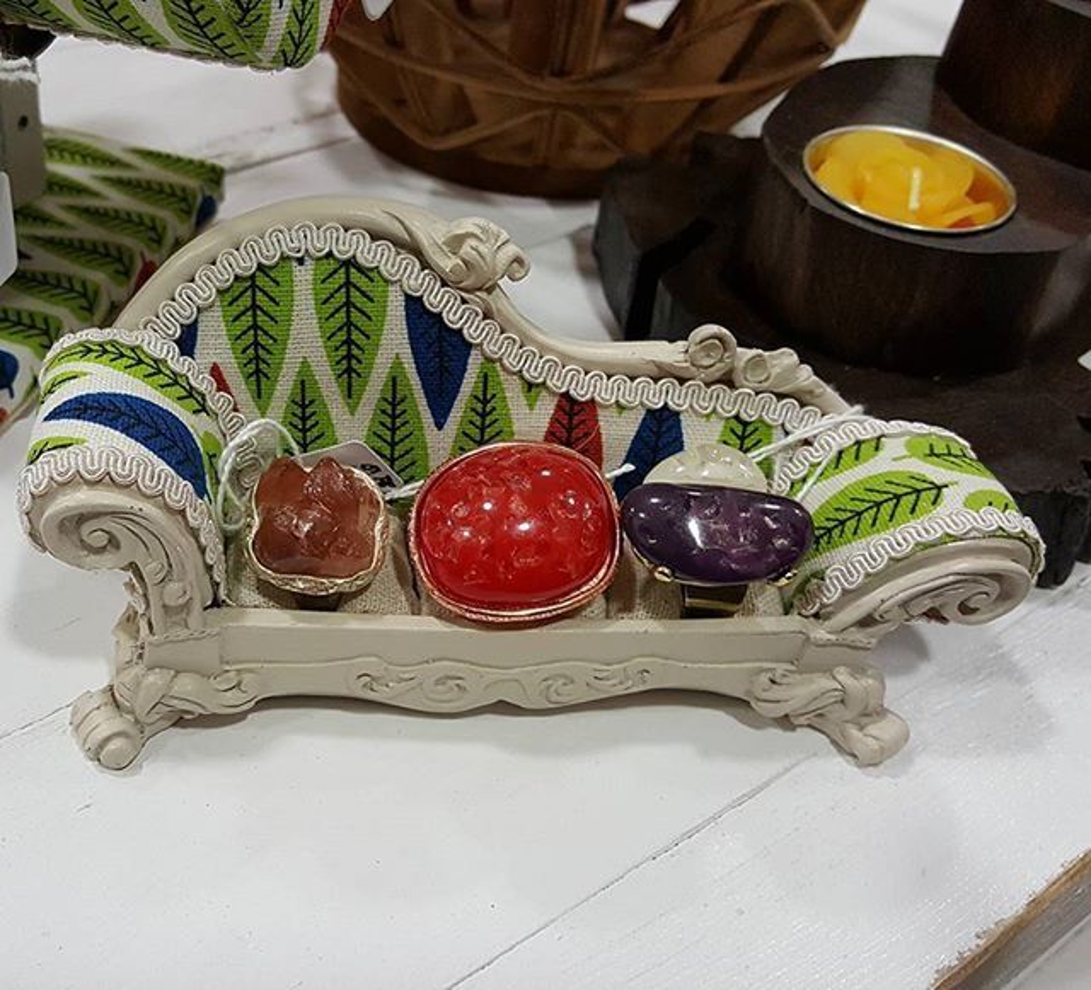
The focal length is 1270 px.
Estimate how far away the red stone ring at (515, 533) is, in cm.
17.6
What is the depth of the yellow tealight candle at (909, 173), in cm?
22.5
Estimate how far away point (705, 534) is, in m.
0.17
